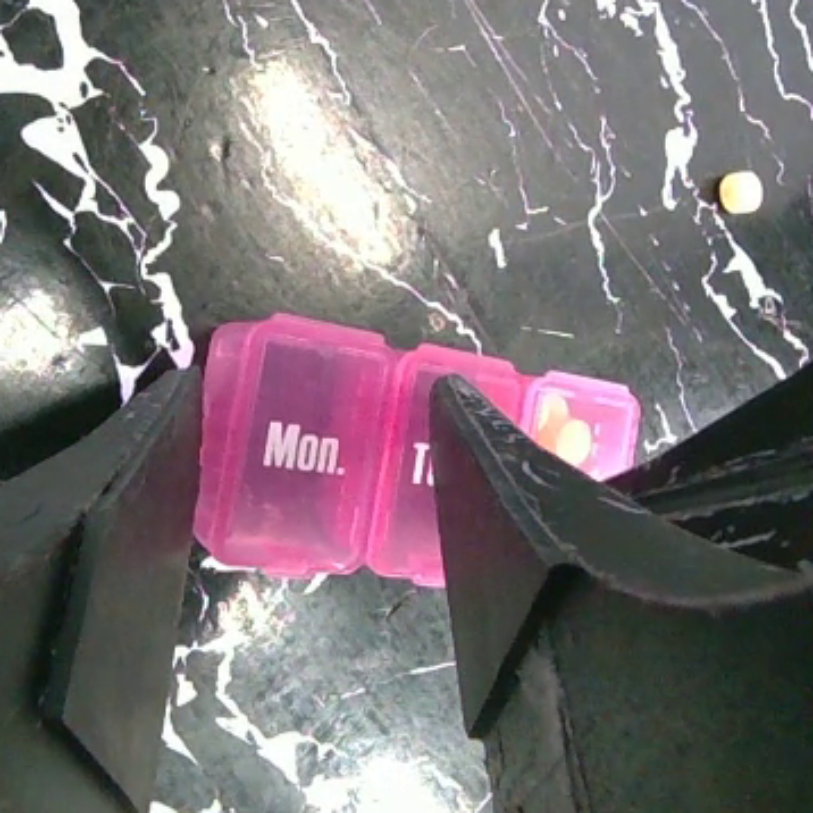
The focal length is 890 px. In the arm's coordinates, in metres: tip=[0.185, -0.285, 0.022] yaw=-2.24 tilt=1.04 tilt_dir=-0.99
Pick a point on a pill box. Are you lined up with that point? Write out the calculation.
Pill box: pixel (316, 516)
Where the gripper would land, going straight down: (312, 397)
Gap right in the picture ≈ -0.002 m
Gap up in the picture ≈ -0.018 m
Picture right, in the arm's axes = (cos(yaw), sin(yaw)) = (cos(-2.24), sin(-2.24)) = (-0.620, -0.784)
Picture up, in the arm's axes = (-sin(yaw), cos(yaw)) = (0.784, -0.620)
Move = gap right × picture right + gap up × picture up = -0.002 × (-0.620, -0.784) + (-0.018) × (0.784, -0.620) = (-0.013, 0.013) m
New position = tip + move = (0.185, -0.285) + (-0.013, 0.013) = (0.172, -0.272) m
Distance to move = √((-0.013)² + 0.013²) = 0.018 m
Lined up (within 0.02 m)? 0.018 < 0.02, so yes
